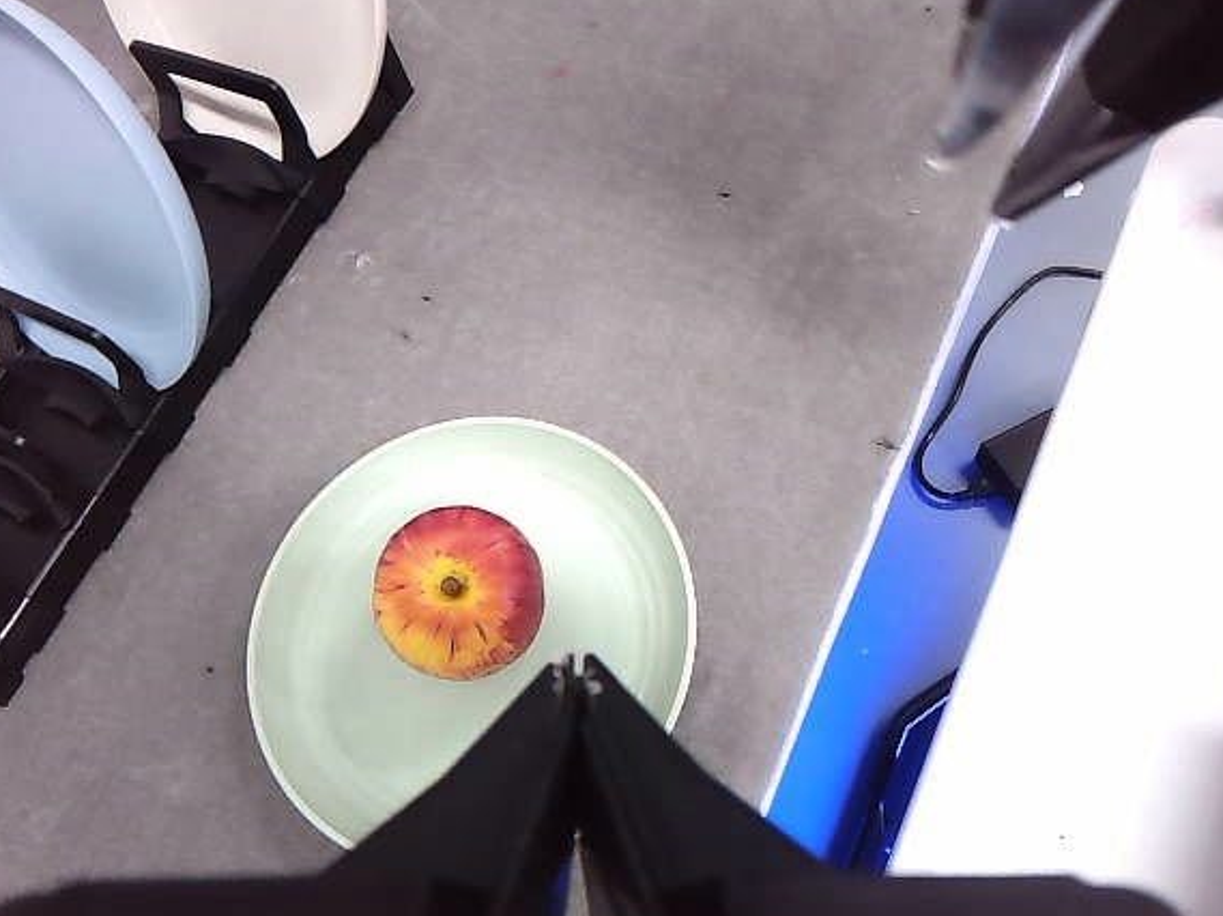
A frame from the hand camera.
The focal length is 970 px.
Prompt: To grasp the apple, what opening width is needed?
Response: 72 millimetres

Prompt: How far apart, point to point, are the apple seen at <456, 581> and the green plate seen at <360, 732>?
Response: 92 millimetres

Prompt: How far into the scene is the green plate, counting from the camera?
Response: 441 millimetres

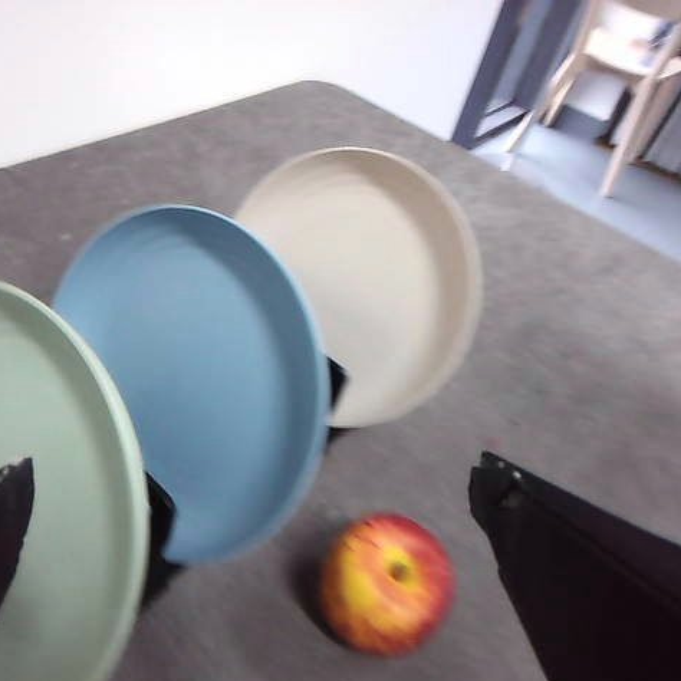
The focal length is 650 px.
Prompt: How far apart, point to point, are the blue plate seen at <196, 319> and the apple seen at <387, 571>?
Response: 180 millimetres

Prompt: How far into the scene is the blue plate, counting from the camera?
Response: 394 millimetres

